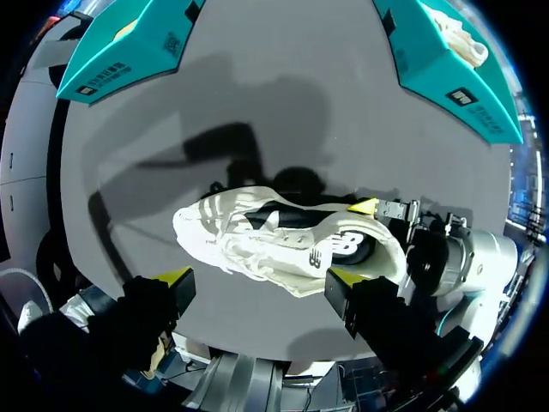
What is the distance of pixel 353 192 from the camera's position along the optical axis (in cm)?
24.2

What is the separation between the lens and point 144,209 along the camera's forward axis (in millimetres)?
289

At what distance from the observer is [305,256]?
0.172 metres

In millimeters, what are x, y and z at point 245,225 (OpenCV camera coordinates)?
(-24, 21, 195)

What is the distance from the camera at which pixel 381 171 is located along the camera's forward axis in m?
0.230

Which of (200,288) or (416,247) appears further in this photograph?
(200,288)

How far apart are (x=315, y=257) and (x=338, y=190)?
117 millimetres

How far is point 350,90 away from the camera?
214mm

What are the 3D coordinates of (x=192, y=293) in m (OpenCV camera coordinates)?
(-0.046, 0.053, 0.095)

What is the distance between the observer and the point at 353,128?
0.739 feet

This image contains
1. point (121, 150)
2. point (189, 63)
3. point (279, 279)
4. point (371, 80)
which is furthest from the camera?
point (121, 150)

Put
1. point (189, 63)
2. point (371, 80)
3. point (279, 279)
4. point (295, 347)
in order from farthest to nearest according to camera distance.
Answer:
point (295, 347), point (189, 63), point (371, 80), point (279, 279)

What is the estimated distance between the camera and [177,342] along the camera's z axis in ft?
2.190

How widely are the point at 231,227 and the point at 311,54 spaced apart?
0.940 feet

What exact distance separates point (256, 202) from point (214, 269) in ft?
0.508

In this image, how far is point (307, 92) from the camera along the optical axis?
0.735ft

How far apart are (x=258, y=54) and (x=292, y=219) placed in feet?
0.863

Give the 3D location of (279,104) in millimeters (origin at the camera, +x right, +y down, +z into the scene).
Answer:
(16, -145, 233)

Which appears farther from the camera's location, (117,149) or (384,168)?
(117,149)

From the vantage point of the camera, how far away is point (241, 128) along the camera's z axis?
245 mm

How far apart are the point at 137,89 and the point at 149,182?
21.2 cm

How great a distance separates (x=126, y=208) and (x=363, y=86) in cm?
49.1

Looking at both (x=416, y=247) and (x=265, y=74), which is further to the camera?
(x=265, y=74)
